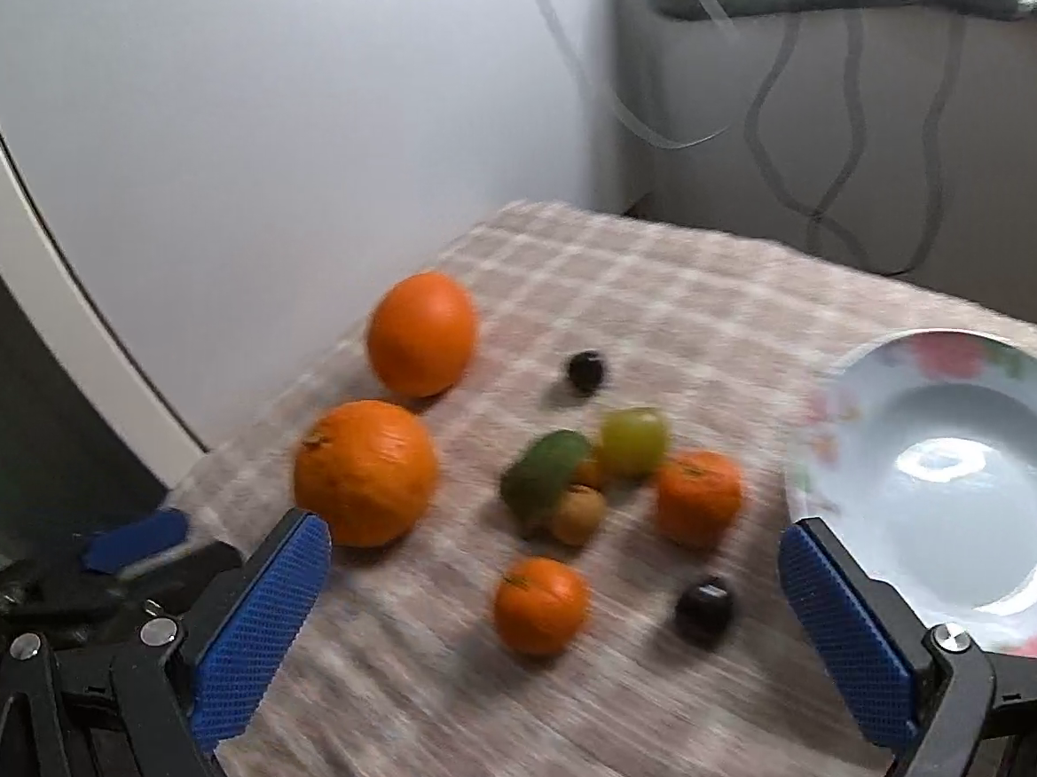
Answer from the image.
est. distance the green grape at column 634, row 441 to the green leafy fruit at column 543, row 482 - 4.5 cm
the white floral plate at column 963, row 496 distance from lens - 18.5 cm
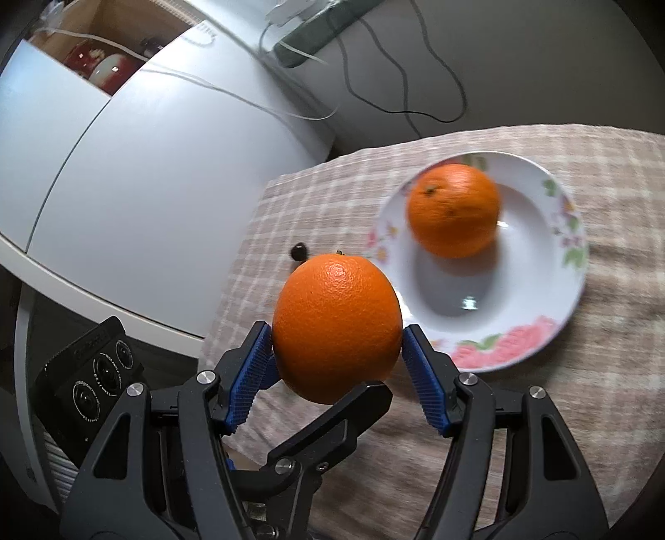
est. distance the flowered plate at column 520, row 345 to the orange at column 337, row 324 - 11.2 cm
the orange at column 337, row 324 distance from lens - 9.8 cm
